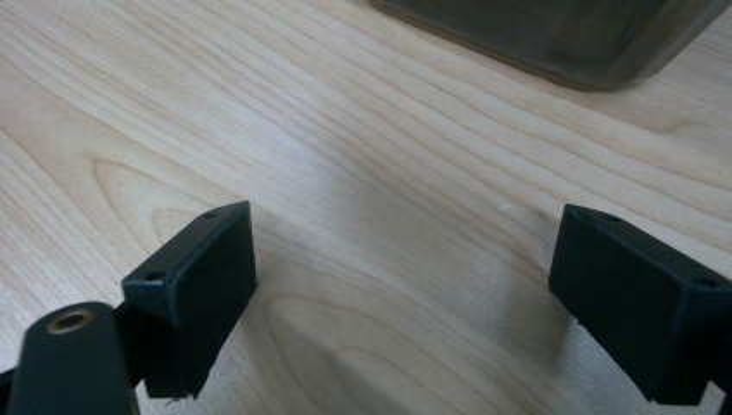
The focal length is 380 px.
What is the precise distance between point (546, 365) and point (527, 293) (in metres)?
0.018

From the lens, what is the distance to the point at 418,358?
9.2cm

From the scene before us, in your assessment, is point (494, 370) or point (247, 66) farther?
point (247, 66)

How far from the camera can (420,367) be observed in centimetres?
9.1

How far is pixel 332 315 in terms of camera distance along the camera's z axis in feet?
0.317

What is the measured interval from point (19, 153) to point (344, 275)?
0.376 feet

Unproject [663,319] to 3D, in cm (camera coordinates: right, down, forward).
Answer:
(4.9, 1.8, 6.1)

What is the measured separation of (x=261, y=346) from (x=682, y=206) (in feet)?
0.416

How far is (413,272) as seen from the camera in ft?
0.335

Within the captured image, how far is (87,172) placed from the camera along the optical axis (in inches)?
4.64

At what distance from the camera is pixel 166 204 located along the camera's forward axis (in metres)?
0.112

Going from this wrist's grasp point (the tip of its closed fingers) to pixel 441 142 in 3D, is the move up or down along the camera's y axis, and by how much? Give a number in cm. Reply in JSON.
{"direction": "up", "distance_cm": 2.7}

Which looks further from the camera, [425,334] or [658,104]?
[658,104]

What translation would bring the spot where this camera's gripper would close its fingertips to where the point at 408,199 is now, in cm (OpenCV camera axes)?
(0.4, -0.9, 0.0)

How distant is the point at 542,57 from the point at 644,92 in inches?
1.48

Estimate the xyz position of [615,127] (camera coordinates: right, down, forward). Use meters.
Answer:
(0.084, -0.027, 0.125)

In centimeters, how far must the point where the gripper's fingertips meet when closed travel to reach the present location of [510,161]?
4.3

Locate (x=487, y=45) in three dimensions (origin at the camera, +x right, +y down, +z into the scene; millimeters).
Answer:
(46, -60, 140)

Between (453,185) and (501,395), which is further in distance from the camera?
(453,185)

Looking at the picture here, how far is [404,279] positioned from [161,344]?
2.35 inches

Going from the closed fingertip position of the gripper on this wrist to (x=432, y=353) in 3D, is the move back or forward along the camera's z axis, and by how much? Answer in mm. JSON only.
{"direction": "back", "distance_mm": 20}

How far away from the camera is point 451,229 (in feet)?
0.354

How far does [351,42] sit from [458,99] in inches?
1.90

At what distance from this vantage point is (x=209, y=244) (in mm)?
69

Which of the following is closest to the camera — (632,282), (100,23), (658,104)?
(632,282)

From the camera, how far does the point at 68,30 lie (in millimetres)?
150

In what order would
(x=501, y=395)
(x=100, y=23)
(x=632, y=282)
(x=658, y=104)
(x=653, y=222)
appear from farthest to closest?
(x=100, y=23), (x=658, y=104), (x=653, y=222), (x=501, y=395), (x=632, y=282)
